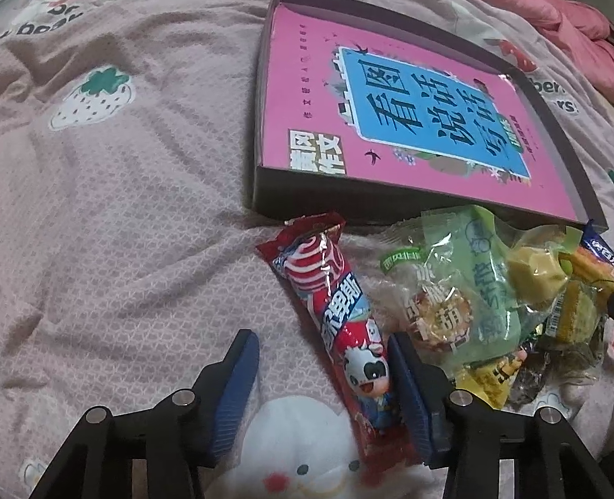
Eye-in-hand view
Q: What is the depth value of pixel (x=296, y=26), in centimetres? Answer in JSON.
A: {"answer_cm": 21.6}
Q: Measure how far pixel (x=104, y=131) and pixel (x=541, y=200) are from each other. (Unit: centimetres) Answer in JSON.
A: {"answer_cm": 31.7}
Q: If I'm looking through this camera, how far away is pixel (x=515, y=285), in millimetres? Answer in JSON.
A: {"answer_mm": 124}
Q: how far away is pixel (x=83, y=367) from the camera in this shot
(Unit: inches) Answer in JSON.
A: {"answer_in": 3.8}
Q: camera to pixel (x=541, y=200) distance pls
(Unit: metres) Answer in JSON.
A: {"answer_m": 0.206}
